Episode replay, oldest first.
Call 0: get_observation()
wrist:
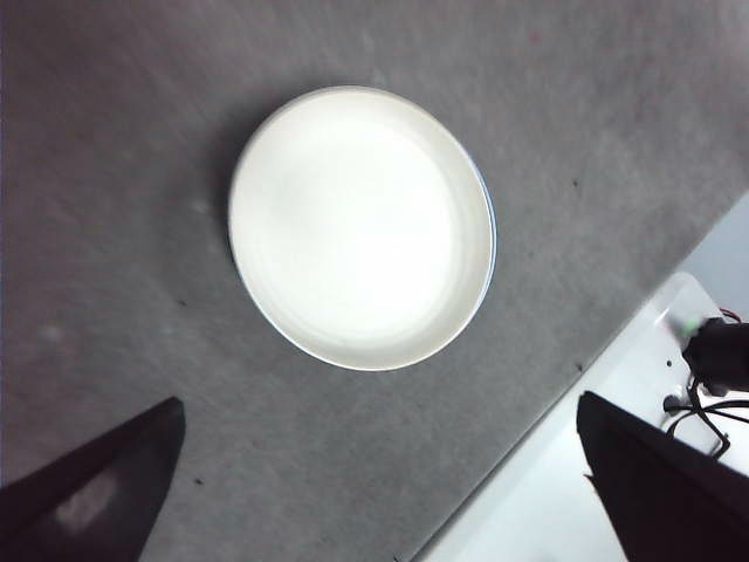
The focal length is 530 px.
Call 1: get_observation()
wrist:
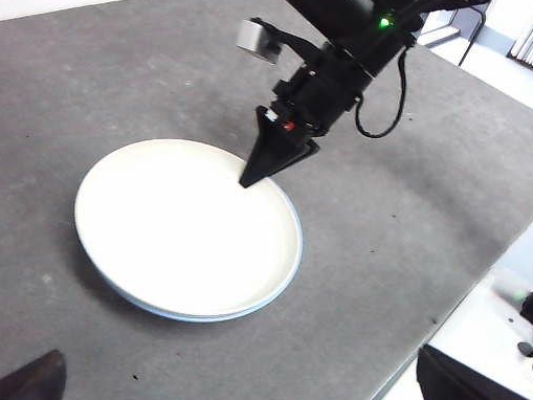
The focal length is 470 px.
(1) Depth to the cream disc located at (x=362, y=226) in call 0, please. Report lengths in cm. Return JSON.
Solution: {"answer_cm": 40.5}
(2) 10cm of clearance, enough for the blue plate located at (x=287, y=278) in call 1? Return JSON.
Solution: {"answer": false}
